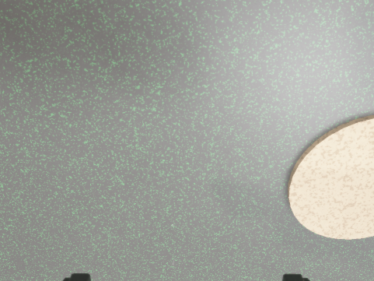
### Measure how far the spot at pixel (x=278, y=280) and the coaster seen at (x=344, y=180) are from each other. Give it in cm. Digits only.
11

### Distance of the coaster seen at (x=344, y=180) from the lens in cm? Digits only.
22

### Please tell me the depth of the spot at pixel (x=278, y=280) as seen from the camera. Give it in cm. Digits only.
28

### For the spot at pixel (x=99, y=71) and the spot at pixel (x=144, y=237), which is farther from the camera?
spot at pixel (x=144, y=237)

